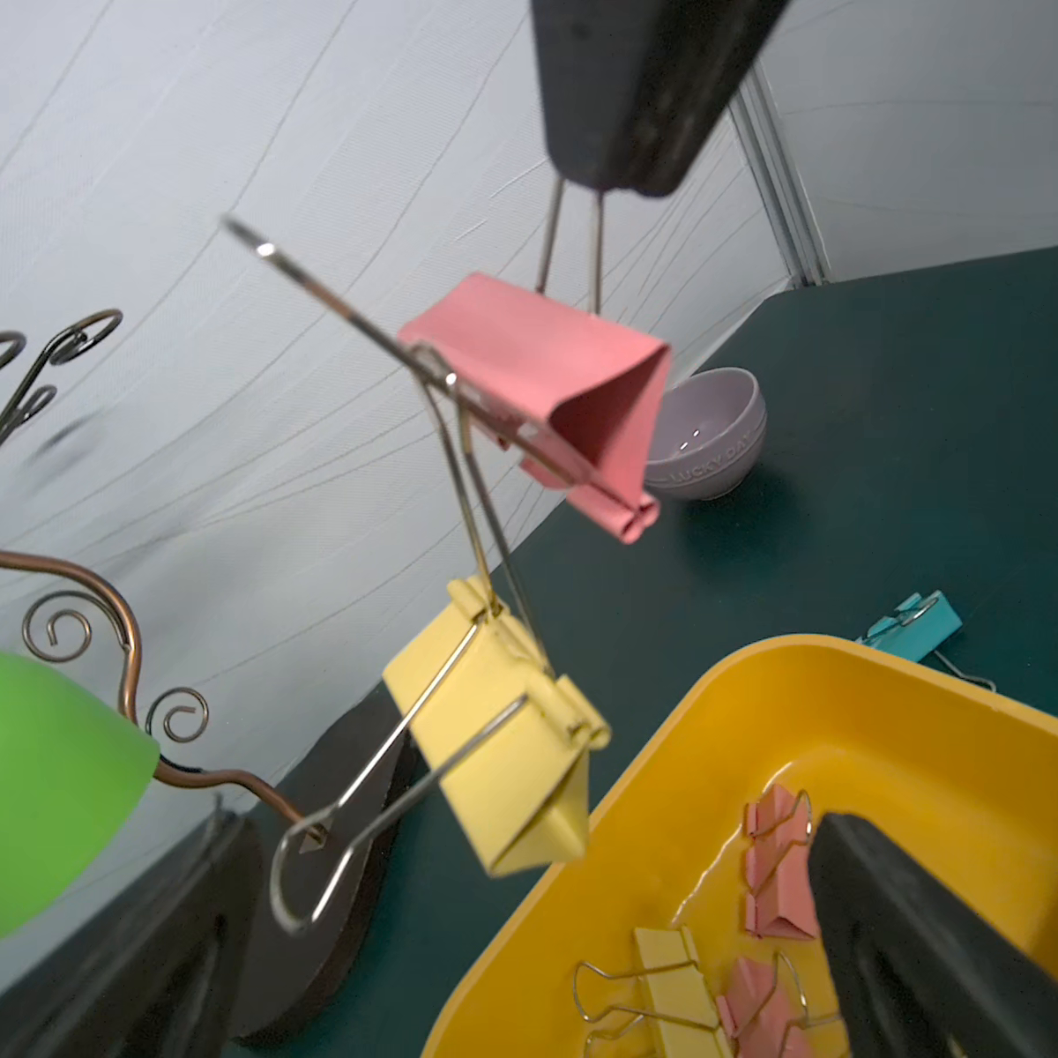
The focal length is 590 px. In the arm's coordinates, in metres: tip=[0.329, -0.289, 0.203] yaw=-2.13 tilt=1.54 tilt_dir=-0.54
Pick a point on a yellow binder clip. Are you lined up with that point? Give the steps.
Yellow binder clip: at (502, 742)
Spot straight below the gripper: (536, 847)
Error right in the picture ≈ 0.001 m
Error up in the picture ≈ 0.009 m
Picture right, in the arm's axes = (cos(yaw), sin(yaw)) = (cos(-2.13), sin(-2.13)) = (-0.531, -0.848)
Picture up, in the arm's axes = (-sin(yaw), cos(yaw)) = (0.848, -0.531)
Move = error right × picture right + error up × picture up = 0.001 × (-0.531, -0.848) + 0.009 × (0.848, -0.531) = (0.007, -0.006) m
New position = tip + move = (0.329, -0.289) + (0.007, -0.006) = (0.336, -0.295) m
Length of the move = √(0.007² + (-0.006)²) = 0.009 m
Lined up (within 0.02 m)? 0.009 < 0.02, so yes
